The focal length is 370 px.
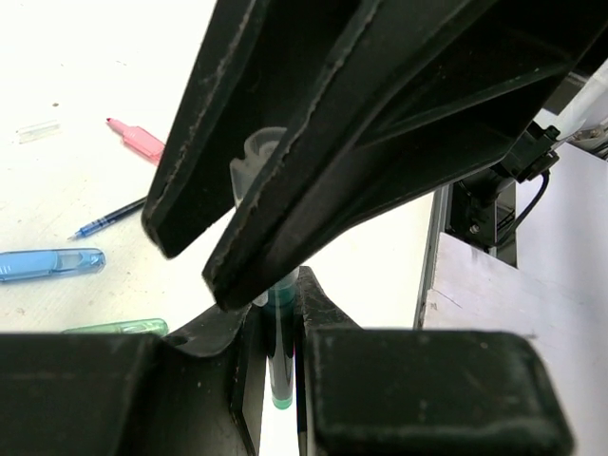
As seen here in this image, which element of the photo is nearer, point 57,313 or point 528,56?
point 528,56

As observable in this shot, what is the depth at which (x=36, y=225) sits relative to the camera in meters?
0.356

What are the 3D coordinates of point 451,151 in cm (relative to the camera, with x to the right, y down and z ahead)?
(3.8, -2.0, 9.1)

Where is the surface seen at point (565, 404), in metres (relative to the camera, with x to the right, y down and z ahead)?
(0.299, 0.192, 0.410)

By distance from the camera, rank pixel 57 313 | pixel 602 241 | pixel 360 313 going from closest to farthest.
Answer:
pixel 57 313
pixel 360 313
pixel 602 241

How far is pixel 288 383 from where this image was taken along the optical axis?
0.143 meters

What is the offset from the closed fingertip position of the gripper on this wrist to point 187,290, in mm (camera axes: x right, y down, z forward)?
(-101, 41, 214)

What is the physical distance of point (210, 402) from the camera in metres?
0.058

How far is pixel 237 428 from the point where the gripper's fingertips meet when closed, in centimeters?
7.7

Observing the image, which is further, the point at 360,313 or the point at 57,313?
the point at 360,313

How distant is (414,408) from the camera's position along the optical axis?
0.101ft

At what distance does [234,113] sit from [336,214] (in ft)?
0.098

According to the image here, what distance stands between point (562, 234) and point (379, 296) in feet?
1.163

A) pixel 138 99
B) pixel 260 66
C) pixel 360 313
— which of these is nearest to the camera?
pixel 260 66

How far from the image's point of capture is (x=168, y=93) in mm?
493

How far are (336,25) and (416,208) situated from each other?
458 mm

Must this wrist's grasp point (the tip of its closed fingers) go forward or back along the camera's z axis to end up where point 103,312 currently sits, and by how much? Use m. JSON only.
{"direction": "forward", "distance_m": 0.182}

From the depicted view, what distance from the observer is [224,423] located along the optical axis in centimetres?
6.8

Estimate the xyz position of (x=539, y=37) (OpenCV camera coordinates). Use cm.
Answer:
(4.8, -3.9, 7.4)

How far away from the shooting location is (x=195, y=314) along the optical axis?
353 millimetres

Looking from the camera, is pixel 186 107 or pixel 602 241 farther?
pixel 602 241

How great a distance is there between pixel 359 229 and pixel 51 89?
0.409 meters

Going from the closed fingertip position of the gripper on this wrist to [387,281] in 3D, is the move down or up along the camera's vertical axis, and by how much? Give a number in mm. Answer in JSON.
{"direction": "down", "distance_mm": 41}

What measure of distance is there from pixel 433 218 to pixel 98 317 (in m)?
0.412

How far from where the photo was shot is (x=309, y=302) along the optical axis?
0.101m

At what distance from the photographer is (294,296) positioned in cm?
10.8

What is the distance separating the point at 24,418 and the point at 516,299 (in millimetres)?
538
